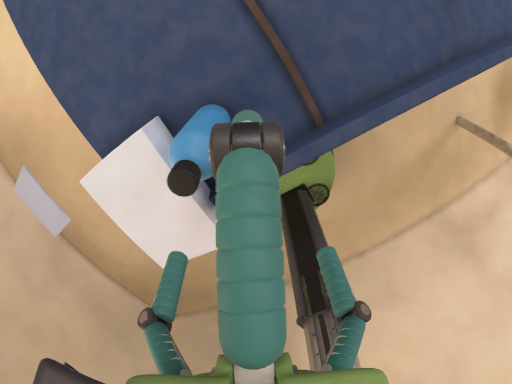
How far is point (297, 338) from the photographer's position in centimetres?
146.9

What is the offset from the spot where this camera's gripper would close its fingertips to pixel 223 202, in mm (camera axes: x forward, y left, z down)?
(-88, 3, -16)

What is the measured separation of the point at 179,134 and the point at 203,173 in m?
0.055

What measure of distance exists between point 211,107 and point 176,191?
0.635 feet

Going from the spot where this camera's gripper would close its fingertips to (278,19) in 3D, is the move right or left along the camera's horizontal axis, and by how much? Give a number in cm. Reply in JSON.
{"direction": "right", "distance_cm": 4.0}

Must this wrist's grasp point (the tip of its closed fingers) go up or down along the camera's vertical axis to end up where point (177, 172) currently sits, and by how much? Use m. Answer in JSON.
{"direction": "up", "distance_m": 0.036}

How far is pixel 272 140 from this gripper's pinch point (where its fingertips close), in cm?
8.9

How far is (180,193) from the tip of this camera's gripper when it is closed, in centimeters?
11.6

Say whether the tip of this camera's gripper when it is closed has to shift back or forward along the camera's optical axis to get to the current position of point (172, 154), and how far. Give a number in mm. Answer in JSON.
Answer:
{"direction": "forward", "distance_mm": 117}

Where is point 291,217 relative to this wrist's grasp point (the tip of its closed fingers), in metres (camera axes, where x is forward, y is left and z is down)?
(0.823, -0.153, 0.090)

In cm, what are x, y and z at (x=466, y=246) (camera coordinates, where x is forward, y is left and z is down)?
(116.3, -157.0, 40.7)

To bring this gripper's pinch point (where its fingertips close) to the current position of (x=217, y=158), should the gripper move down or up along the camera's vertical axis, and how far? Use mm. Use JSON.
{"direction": "up", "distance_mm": 25}

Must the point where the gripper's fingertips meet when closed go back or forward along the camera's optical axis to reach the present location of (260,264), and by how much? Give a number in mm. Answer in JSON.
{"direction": "back", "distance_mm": 93}

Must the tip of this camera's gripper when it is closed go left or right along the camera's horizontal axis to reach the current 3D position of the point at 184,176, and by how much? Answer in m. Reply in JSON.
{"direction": "left", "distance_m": 0.065}

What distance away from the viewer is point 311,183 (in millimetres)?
1077

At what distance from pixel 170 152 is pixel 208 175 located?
5.3cm

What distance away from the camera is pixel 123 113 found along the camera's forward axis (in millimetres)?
376

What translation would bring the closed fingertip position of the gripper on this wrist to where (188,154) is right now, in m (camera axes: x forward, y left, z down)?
(0.104, 0.069, -0.058)

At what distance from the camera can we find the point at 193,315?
2.179 meters

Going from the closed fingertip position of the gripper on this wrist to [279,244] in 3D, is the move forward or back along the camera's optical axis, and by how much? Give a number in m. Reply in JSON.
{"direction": "back", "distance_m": 0.089}
